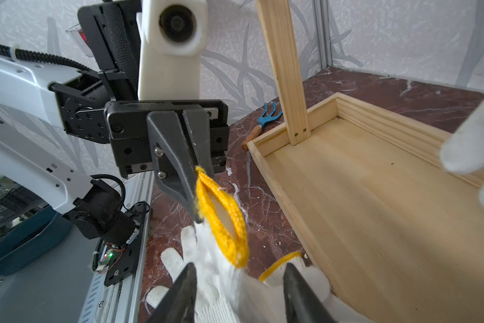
Say the move that gets the fingers lined up with the clipped glove located at column 214, row 313. I need it in centimeters. Digits only. Count right and down as positive.
Answer:
-3.5, +19.8
How far must the jaws travel forward to reach the level of the clipped glove located at column 214, row 313 (centimeters)? Digits only.
Answer:
8.0
